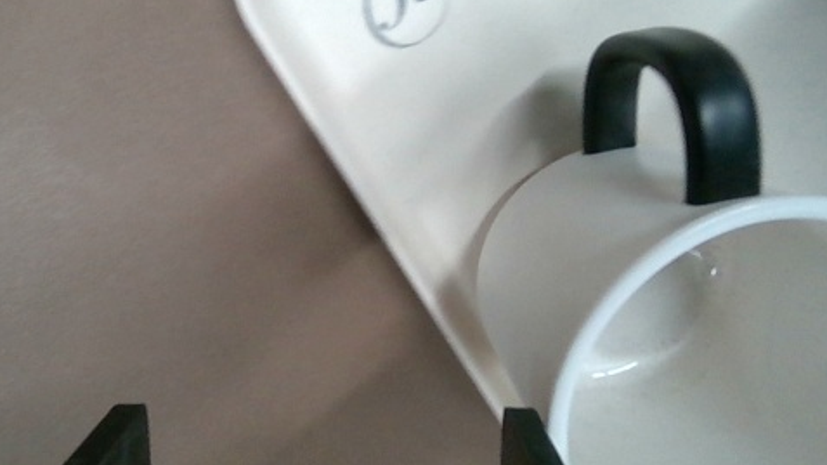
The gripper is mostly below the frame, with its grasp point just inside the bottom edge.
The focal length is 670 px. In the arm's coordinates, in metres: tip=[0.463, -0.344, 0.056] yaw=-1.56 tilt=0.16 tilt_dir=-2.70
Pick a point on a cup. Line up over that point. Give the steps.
Cup: pixel (709, 370)
Going straight down, the gripper lands at: (322, 335)
Offset right in the image: about 0.123 m
Offset up in the image: about -0.007 m
Image right, in the arm's axes = (cos(yaw), sin(yaw)) = (cos(-1.56), sin(-1.56)) = (0.011, -1.000)
Image up, in the arm's axes = (-sin(yaw), cos(yaw)) = (1.000, 0.011)
Move = offset right * image right + offset up * image up = 0.123 * (0.011, -1.000) + (-0.007) * (1.000, 0.011) = (-0.006, -0.123) m
New position = tip + move = (0.463, -0.344) + (-0.006, -0.123) = (0.457, -0.467) m
Length of the move = sqrt((-0.006)^2 + (-0.123)^2) = 0.123 m
Already lined up (within 0.02 m)? 0.123 >= 0.02, so no
